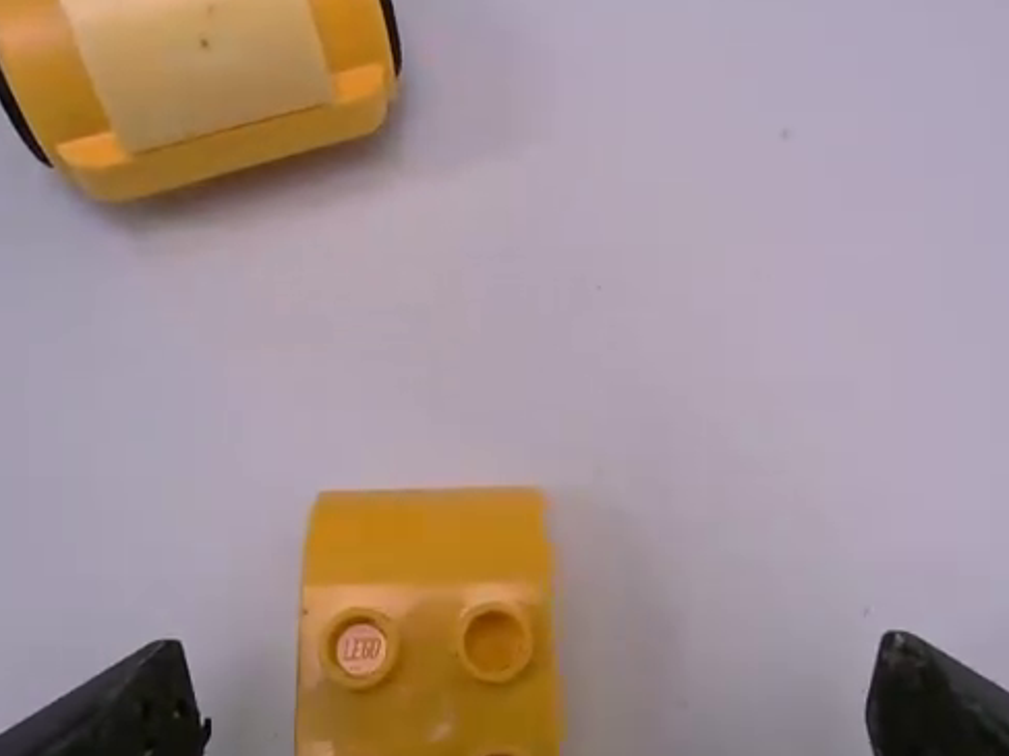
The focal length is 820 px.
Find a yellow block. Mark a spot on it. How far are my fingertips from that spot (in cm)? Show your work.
Where the fingertips would meet: pixel (534, 684), depth ≈ 9.5 cm
Yellow block: pixel (427, 699), depth ≈ 9.6 cm
Ahead = object depth − fingertip depth = 9.6 − 9.5 = 0.1 cm
Right of the fingertips ≈ -1.3 cm
Down from the fingertips ≈ 0.2 cm
Distance = √(ahead² + right² + down²) = √(0.1² + (-1.3)² + 0.2²) = 1.3 cm
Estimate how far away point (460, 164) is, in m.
0.150
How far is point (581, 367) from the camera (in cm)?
13.8
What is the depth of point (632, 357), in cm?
14.0
